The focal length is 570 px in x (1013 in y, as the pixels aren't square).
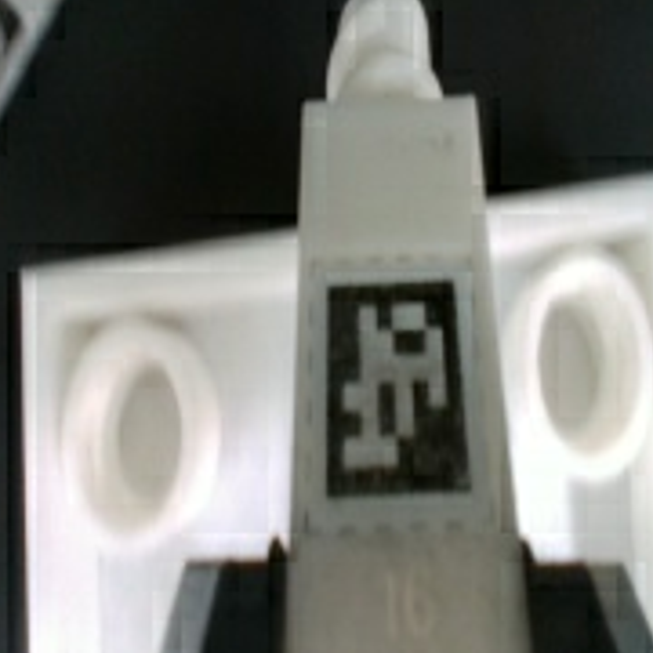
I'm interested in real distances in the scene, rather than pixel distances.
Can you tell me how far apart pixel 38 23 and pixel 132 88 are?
1.21 inches

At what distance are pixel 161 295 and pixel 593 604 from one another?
0.425 ft

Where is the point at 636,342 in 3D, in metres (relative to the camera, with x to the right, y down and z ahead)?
(0.087, 0.003, 0.157)

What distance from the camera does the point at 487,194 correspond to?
0.17 meters

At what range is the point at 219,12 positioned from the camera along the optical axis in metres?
0.18

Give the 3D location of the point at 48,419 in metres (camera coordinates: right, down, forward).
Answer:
(-0.078, 0.015, 0.168)

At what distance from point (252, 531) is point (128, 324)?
48mm

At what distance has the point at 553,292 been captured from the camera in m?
0.16

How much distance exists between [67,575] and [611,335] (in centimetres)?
16.0

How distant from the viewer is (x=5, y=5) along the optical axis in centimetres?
16.8

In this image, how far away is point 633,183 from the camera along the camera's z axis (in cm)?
16.8

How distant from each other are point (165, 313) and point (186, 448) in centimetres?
2.6

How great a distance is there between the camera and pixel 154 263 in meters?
0.17

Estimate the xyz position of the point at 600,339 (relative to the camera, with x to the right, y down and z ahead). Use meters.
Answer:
(0.081, 0.002, 0.165)

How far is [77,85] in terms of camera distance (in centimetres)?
17.9

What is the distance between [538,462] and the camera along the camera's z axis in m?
0.17

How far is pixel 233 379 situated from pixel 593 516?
10.7cm

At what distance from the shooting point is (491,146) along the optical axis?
17.2 cm
